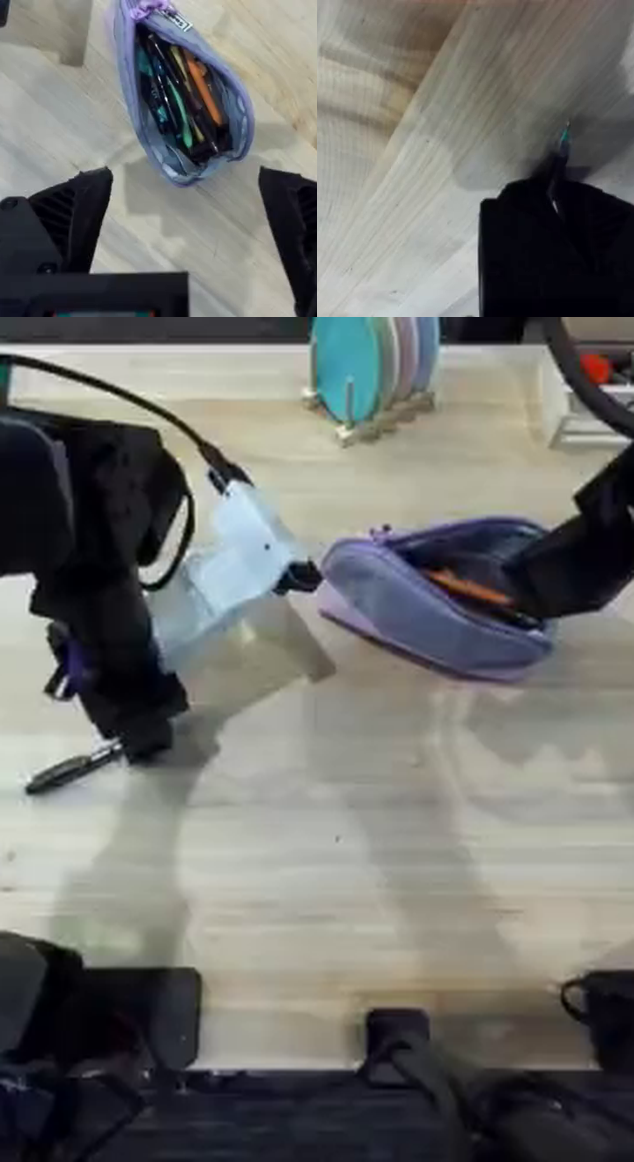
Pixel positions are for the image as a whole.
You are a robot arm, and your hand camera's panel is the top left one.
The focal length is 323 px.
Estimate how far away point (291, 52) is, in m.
0.386
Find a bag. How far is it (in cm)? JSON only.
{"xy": [181, 97], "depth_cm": 35.2}
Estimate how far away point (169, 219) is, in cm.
39.8
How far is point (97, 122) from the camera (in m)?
0.382
